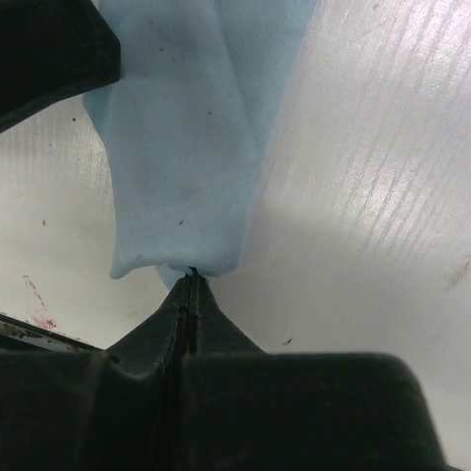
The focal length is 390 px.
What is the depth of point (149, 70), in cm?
12.1
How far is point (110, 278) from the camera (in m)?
0.159
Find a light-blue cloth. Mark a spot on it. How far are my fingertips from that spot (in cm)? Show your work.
Where the fingertips would meet: at (193, 288), depth ≈ 14.9 cm
Light-blue cloth: at (184, 123), depth ≈ 12.3 cm
Forward = object depth - fingertip depth = 12.3 - 14.9 = -2.6 cm
Right of the fingertips ≈ -0.2 cm
Down from the fingertips ≈ -5.6 cm
Total distance = √(forward² + right² + down²) = √((-2.6)² + (-0.2)² + (-5.6)²) = 6.2 cm
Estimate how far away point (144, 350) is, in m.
0.081
